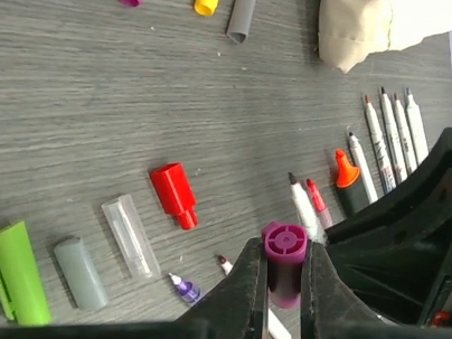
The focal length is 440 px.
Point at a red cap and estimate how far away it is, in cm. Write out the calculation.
Pixel: (169, 179)
Endpoints: (164, 167), (190, 228)
Span in pixels = √((190 - 164)² + (228 - 167)²) = 66 px
True span ≈ 3.5 cm
Distance = focal length × true span / span in pixels = 440 × 3.5 / 66 = 23.3 cm
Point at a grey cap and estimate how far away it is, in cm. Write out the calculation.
Pixel: (75, 261)
Endpoints: (64, 239), (96, 309)
Span in pixels = √((96 - 64)² + (309 - 239)²) = 77 px
True span ≈ 3.2 cm
Distance = focal length × true span / span in pixels = 440 × 3.2 / 77 = 18.3 cm
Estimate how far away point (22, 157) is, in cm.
17.2
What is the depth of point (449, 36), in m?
0.588
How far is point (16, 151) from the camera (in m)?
0.170
